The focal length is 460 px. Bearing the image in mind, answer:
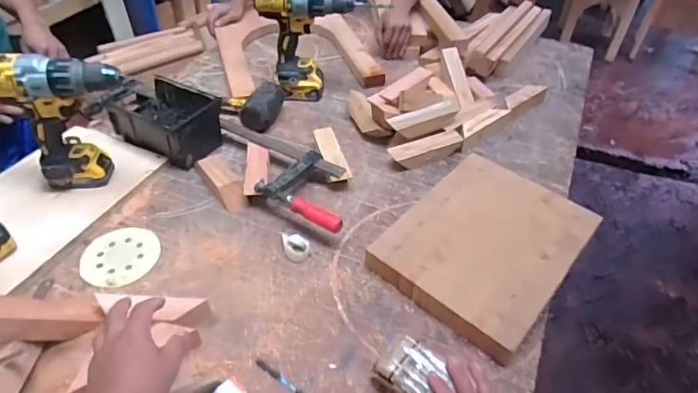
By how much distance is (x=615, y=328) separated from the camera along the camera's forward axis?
1658 millimetres

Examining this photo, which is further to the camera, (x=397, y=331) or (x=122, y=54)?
(x=122, y=54)

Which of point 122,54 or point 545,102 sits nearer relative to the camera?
point 545,102

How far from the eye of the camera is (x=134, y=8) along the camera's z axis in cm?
192.4

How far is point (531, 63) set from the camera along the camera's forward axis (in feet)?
4.190

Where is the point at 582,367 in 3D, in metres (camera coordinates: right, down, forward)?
(0.767, 0.562, 1.506)

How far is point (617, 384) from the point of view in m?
1.477

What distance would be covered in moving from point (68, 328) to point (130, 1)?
1705 mm

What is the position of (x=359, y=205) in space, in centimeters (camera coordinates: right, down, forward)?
(1.9, 1.6, 85.0)

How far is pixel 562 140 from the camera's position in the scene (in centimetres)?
100.8

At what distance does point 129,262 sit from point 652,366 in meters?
1.675

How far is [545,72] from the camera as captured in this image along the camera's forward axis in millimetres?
1250

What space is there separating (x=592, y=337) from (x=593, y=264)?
369 mm

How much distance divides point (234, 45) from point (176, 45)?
833mm

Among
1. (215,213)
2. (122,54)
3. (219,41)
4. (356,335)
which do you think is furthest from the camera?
(122,54)

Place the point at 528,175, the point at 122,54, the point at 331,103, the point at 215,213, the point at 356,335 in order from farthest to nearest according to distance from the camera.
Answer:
1. the point at 122,54
2. the point at 331,103
3. the point at 528,175
4. the point at 215,213
5. the point at 356,335

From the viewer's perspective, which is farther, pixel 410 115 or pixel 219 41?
pixel 219 41

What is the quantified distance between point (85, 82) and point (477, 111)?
75.8 cm

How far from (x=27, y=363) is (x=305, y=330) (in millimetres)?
351

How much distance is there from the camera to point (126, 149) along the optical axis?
91.1 centimetres

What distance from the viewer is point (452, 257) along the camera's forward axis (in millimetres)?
709

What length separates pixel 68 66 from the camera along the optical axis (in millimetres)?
701

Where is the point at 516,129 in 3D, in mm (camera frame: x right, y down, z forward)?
(374, -149, 1025)
